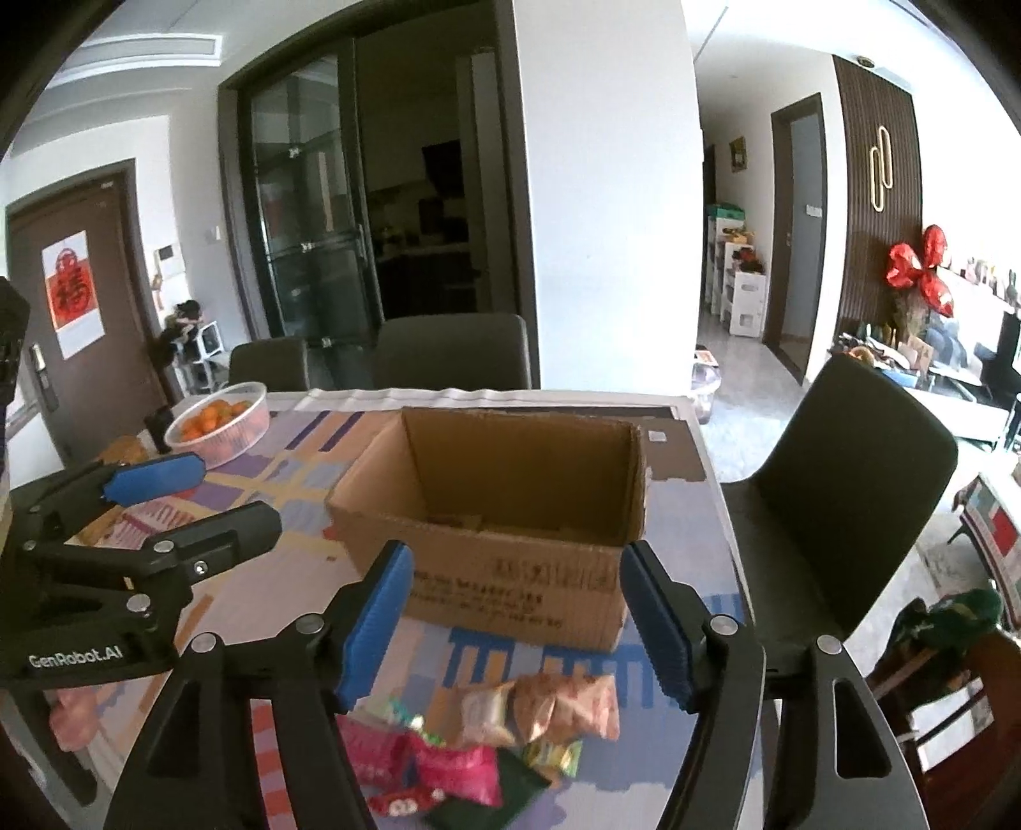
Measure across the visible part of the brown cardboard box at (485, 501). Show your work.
True size ≈ 19.4 cm
Edges: (472, 627), (495, 412)
Apparent size = √((495 − 472)² + (627 − 412)²) = 216 px
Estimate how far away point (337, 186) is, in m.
1.342
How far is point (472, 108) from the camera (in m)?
1.178
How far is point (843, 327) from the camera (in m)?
1.682
